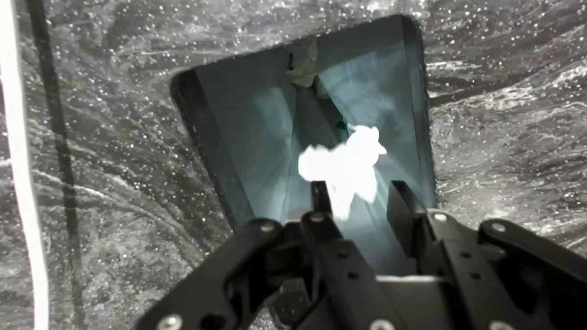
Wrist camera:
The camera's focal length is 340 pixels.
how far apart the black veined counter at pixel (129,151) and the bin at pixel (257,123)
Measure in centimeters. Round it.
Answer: 9 centimeters
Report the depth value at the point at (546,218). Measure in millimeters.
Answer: Maybe 227 millimeters.
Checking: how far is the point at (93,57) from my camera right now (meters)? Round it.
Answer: Close to 0.19 meters.
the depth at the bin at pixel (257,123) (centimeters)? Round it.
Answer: It's about 21 centimeters away.
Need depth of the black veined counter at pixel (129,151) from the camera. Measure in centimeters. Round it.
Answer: 22 centimeters from the camera.
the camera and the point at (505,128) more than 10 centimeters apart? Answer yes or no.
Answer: yes
